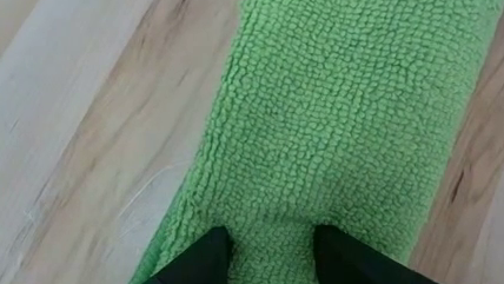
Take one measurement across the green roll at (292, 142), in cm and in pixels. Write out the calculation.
True size ≈ 6.0 cm
Edge pixels: (213, 111), (432, 199)
Apparent size = √((432 − 213)² + (199 − 111)²) = 236 px
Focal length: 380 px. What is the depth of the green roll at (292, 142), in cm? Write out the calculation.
Depth = focal length × true size / apparent size = 380 × 6.0 / 236 = 9.7 cm
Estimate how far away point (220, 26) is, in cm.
11.4
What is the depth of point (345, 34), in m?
0.101
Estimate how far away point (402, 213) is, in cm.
9.5
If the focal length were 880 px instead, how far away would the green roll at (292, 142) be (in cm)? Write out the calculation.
Depth = focal length × true size / apparent size = 880 × 6.0 / 236 = 22.4 cm
